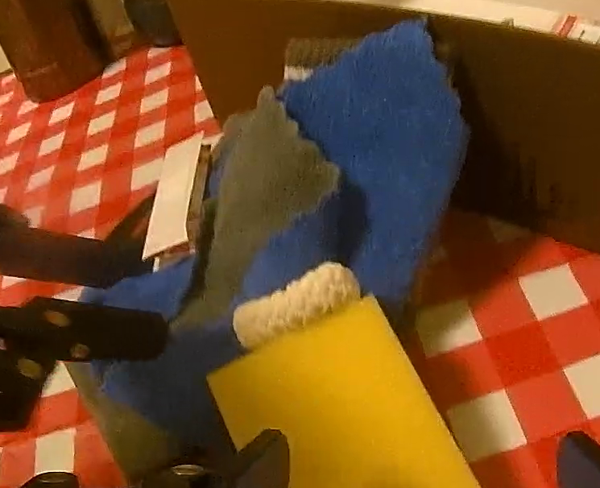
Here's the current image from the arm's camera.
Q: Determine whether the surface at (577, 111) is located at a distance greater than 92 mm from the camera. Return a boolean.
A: True
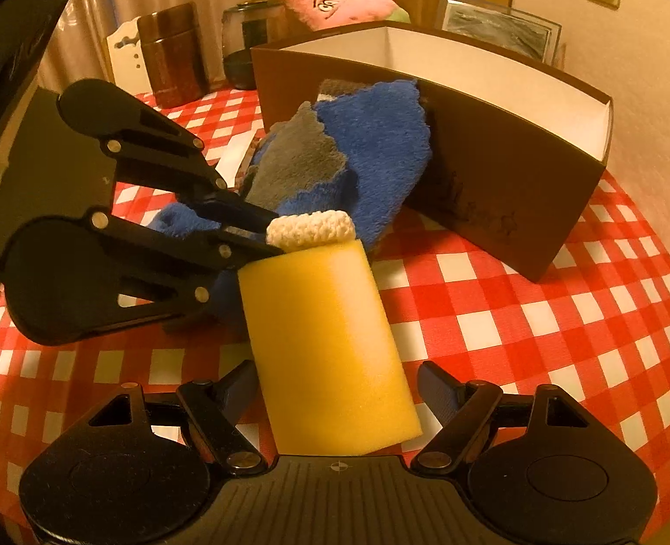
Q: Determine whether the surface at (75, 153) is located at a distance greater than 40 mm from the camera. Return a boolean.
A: True
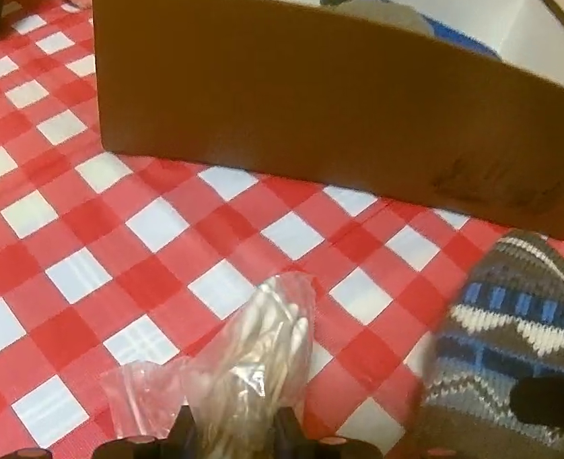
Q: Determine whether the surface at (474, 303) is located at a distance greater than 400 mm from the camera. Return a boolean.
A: False
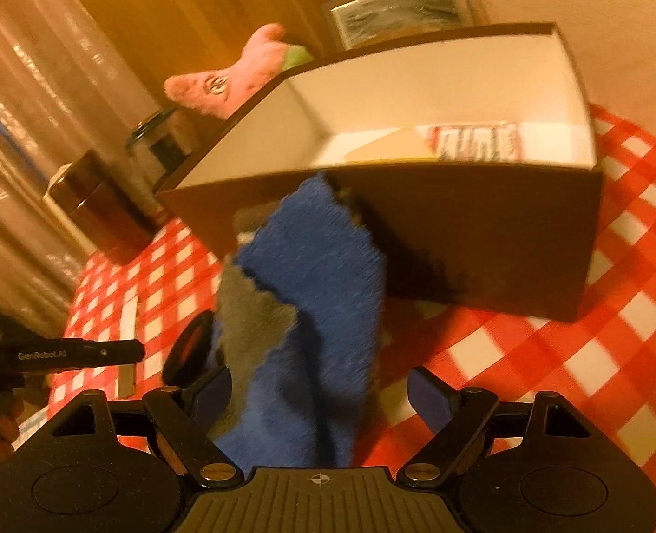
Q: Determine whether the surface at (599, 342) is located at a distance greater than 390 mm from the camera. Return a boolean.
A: False
